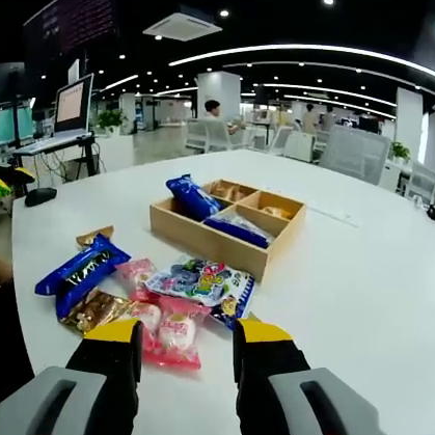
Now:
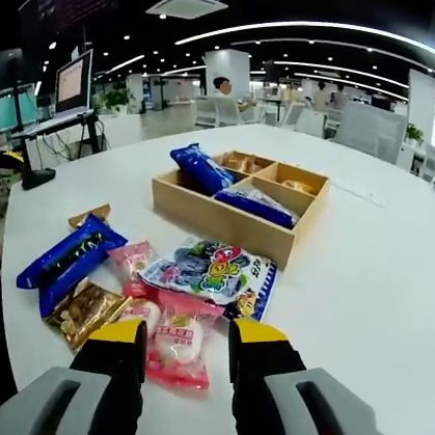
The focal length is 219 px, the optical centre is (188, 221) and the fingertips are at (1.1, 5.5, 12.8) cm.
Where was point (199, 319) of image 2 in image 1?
[192, 316]
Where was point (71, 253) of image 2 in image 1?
[84, 267]
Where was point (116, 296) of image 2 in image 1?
[125, 301]
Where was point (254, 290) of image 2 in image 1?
[235, 296]
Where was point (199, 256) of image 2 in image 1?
[191, 271]
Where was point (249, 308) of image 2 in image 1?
[231, 309]
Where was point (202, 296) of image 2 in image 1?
[194, 300]
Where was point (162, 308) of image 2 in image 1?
[162, 309]
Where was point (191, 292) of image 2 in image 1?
[186, 296]
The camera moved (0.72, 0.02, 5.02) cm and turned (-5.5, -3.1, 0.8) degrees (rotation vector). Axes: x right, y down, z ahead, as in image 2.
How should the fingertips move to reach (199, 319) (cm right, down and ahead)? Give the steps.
Match in image 1: (192, 316)
Lens distortion: small
With the camera's turn undone = (192, 316) rotated by (5.5, 3.1, -0.8) degrees = (205, 292)
Parallax in y = 292 - 319 = -27 px
Pixels from centre = 292 - 221 = 71 px
Depth = (focal length · move down - pixels from centre · move ahead) / parallax = (219 · 0.02 - 71 · 5.02) / (-27) = (4.38 - 356.42) / (-27) = -352.04 / (-27) = 13.0 cm
Right of the camera ≈ 0.7 cm
Down from the camera ≈ 6.3 cm
Offset = (right, down, depth) - fingertips = (0.7, 6.3, 13.0) - (1.1, 5.5, 12.8) = (-0.4, 0.8, 0.2) cm
Between the fingers? yes
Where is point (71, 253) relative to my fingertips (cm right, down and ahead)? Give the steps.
Match in image 1: (84, 267)
Lens distortion: too large to triangulate
Depth ≈ 18.3 cm
Right of the camera ≈ -11.0 cm
Down from the camera ≈ 3.1 cm
Offset = (right, down, depth) - fingertips = (-11.0, 3.1, 18.3) - (1.1, 5.5, 12.8) = (-12.1, -2.4, 5.5) cm
Between the fingers? no
